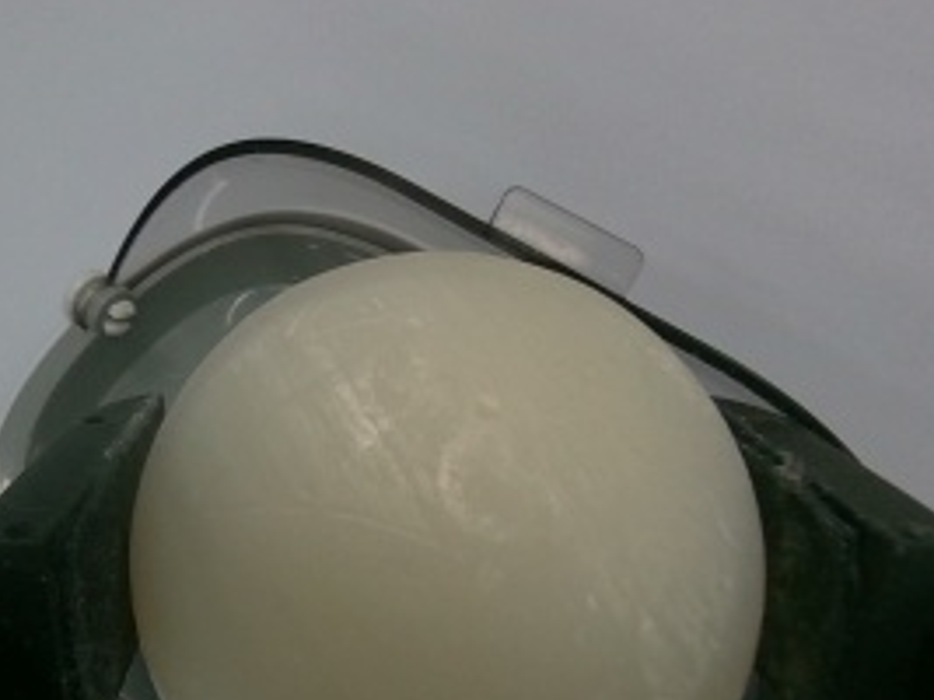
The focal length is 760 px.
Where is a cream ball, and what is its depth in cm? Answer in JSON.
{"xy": [446, 547], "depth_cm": 7.0}
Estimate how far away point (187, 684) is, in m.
0.079
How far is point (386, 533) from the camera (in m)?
0.071
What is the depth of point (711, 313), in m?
0.160
